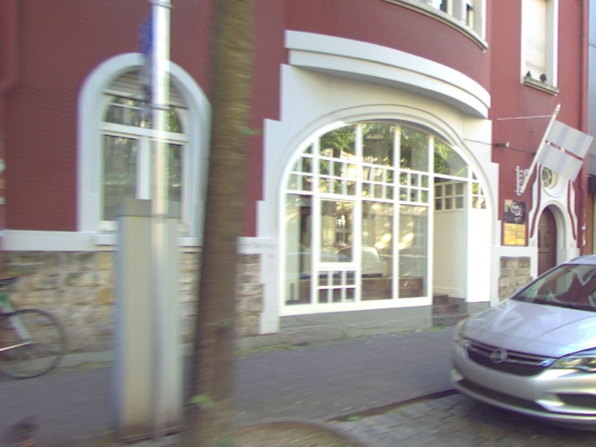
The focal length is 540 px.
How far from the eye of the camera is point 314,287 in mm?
8029

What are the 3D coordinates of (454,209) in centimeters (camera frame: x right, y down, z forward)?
(307, -28, 1031)

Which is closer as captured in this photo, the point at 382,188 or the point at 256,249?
the point at 256,249

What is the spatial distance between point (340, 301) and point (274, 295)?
1162mm

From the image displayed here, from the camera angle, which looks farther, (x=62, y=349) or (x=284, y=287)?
(x=284, y=287)

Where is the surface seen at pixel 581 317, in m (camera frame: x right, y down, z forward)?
(2.40, 0.77, 4.28)

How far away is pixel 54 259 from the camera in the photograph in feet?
20.4

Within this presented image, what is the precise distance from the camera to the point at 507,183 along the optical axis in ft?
34.7

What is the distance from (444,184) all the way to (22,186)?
7.26 meters

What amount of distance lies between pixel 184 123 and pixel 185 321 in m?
2.43

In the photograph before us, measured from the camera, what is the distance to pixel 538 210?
36.3 ft

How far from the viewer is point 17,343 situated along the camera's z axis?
18.9 ft

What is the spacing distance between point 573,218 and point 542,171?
1.32 m

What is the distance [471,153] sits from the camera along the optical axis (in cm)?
1006

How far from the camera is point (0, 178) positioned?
5948 mm

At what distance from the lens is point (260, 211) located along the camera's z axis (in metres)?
7.63

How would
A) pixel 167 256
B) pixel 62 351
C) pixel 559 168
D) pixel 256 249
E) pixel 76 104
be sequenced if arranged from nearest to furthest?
pixel 62 351, pixel 76 104, pixel 167 256, pixel 256 249, pixel 559 168

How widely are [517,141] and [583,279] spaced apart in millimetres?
5384

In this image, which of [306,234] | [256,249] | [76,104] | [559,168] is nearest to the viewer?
[76,104]

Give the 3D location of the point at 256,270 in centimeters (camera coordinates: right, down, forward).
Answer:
(-54, 62, 752)

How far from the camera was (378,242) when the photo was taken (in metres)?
10.5

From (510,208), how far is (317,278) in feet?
16.0

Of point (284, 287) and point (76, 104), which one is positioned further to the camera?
point (284, 287)
